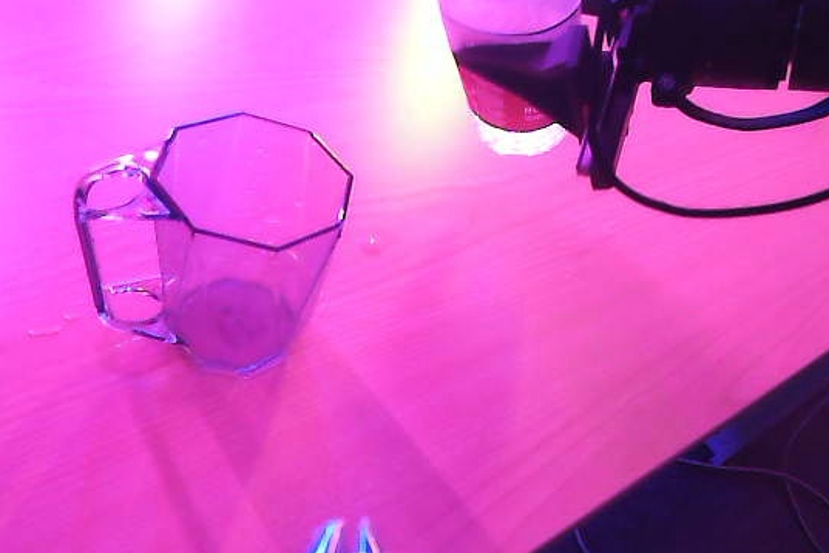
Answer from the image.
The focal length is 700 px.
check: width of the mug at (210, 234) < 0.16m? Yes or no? yes
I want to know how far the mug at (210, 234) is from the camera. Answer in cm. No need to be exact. 26cm
